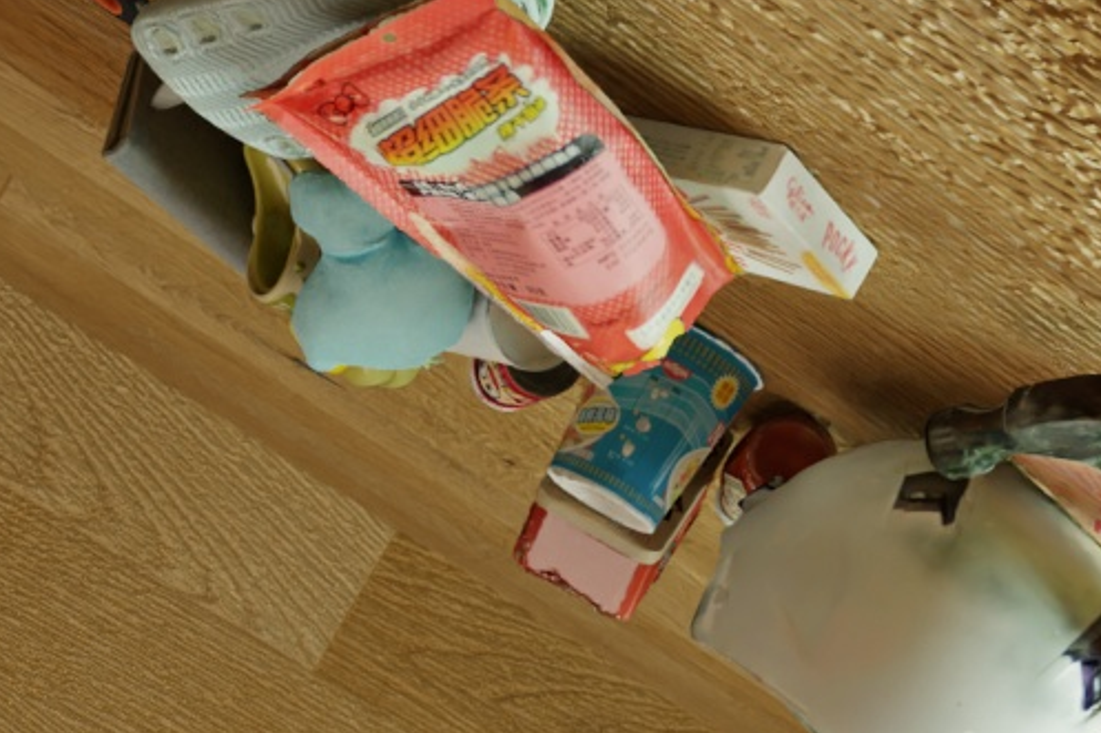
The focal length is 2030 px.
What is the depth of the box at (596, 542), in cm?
127.8
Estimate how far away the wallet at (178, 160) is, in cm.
125.8
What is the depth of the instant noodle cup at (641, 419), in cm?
117.4
